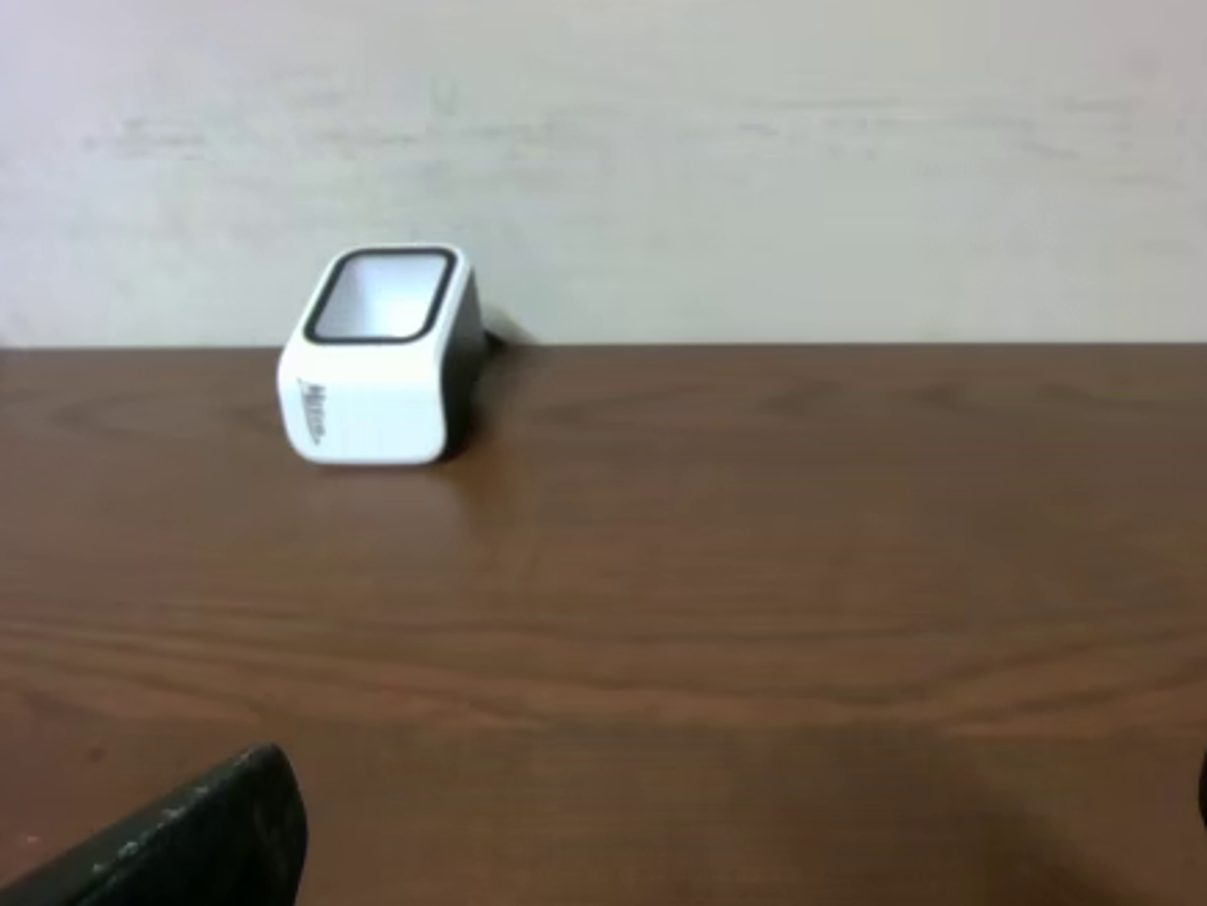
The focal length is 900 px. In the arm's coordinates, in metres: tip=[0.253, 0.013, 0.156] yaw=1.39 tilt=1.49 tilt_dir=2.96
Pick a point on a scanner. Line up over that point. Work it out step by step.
Scanner: at (377, 357)
Where the gripper would land: below the picture
Error right in the picture ≈ -0.180 m
Error up in the picture ≈ 0.357 m
Picture right, in the arm's axes = (cos(yaw), sin(yaw)) = (cos(1.39), sin(1.39)) = (0.180, 0.984)
Picture up, in the arm's axes = (-sin(yaw), cos(yaw)) = (-0.984, 0.180)
Move = error right · picture right + error up · picture up = -0.180 · (0.180, 0.984) + 0.357 · (-0.984, 0.180) = (-0.384, -0.113) m
Goal = tip + move = (0.253, 0.013) + (-0.384, -0.113) = (-0.131, -0.100) m
Length of the move = √((-0.384)² + (-0.113)²) = 0.400 m
Lined up already (within 0.02 m)? 0.400 ≥ 0.02, so no
